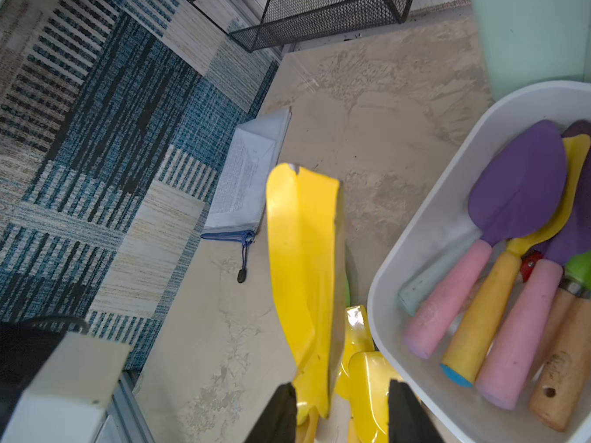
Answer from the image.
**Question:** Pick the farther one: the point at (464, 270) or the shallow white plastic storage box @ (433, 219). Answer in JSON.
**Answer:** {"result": "shallow white plastic storage box @ (433, 219)"}

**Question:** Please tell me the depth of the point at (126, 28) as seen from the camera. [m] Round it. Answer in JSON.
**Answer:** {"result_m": 0.55}

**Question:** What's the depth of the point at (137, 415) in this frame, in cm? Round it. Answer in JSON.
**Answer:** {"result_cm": 57}

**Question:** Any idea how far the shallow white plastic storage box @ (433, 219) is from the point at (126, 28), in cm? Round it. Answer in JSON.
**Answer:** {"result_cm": 58}

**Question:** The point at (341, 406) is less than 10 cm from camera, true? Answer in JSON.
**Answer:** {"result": false}

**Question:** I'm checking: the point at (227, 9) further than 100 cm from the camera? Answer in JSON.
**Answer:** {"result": false}

